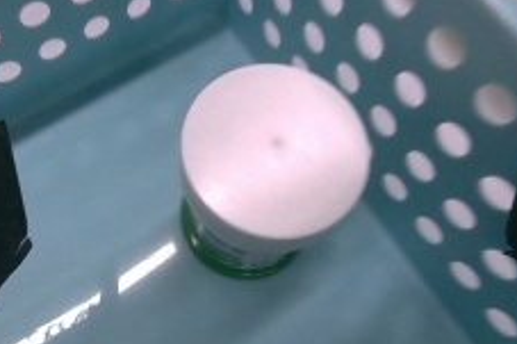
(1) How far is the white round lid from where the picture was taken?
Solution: 102 mm
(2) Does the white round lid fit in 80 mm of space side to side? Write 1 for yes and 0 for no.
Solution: 1
